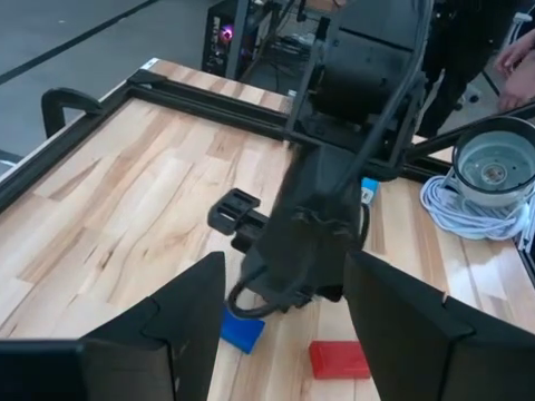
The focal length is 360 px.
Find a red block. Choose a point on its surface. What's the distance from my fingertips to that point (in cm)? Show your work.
Where the fingertips would meet: pixel (289, 267), depth ≈ 11.0 cm
Red block: pixel (337, 357), depth ≈ 37.3 cm
Forward = object depth - fingertip depth = 37.3 - 11.0 = 26.3 cm
Right of the fingertips ≈ 7.4 cm
Down from the fingertips ≈ 13.9 cm
Distance = sqrt(forward^2 + right^2 + down^2) = sqrt(26.3^2 + 7.4^2 + 13.9^2) = 30.7 cm
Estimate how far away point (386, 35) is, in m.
0.24
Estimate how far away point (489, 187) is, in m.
0.55
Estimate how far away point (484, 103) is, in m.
3.32
